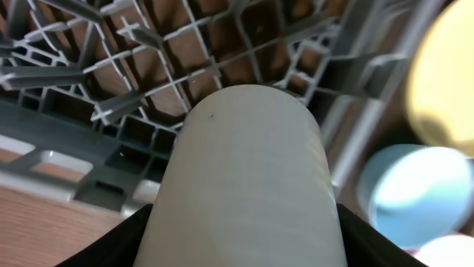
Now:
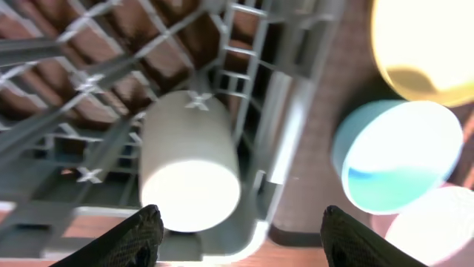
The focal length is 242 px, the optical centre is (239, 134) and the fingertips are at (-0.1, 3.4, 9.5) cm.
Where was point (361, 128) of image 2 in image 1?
[387, 167]
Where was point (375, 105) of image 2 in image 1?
[401, 147]
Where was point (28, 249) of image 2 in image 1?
[110, 203]
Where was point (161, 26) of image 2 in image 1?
[248, 43]
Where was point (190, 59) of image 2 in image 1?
[261, 76]
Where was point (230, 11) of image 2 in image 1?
[301, 46]
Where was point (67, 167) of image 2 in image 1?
[127, 147]
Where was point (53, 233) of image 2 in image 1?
[127, 196]
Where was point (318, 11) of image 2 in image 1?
[394, 52]
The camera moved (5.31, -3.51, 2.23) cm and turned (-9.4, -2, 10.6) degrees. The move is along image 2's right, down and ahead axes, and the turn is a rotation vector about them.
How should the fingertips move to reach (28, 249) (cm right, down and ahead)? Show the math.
Match in image 1: (110, 203)
Lens distortion: small
Corrected for the turn = (110, 203) rotated by (9.4, 2, -10.6) degrees = (136, 181)
Shift in x = 136 - 28 = 108 px
Pixels from centre = 136 - 239 = -103 px
Depth = (focal length * move right - pixels from centre * move ahead) / shift = (242 * 5.31 - (-103) * 2.23) / 108 = (1285.02 - (-229.69)) / 108 = 1514.71 / 108 = 14.0 cm
Right of the camera ~ -12.4 cm
Down from the camera ~ 6.8 cm
From the fingertips = (right, down, depth) - fingertips = (-12.4, 6.8, 14.0) - (-0.1, 3.4, 9.5) = (-12.3, 3.4, 4.5) cm
If I closed now, would that point be between the fingertips? no
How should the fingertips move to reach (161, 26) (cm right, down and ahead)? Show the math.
Match in image 1: (248, 43)
Lens distortion: small
Corrected for the turn = (248, 43) rotated by (9.4, 2, -10.6) degrees = (235, -7)
Shift in x = 235 - 161 = 74 px
Pixels from centre = 235 - 239 = -4 px
Depth = (focal length * move right - pixels from centre * move ahead) / shift = (242 * 5.31 - (-4) * 2.23) / 74 = (1285.02 - (-8.92)) / 74 = 1293.94 / 74 = 17.5 cm
Right of the camera = (x - centre x) * depth / focal length = (161 - 239) * 17.5 / 242 = -5.6 cm
Down from the camera = (y - centre y) * depth / focal length = (26 - 134) * 17.5 / 242 = -7.8 cm
From the fingertips = (right, down, depth) - fingertips = (-5.6, -7.8, 17.5) - (-0.1, 3.4, 9.5) = (-5.5, -11.2, 8.0) cm
If I closed now, would that point be between the fingertips? no
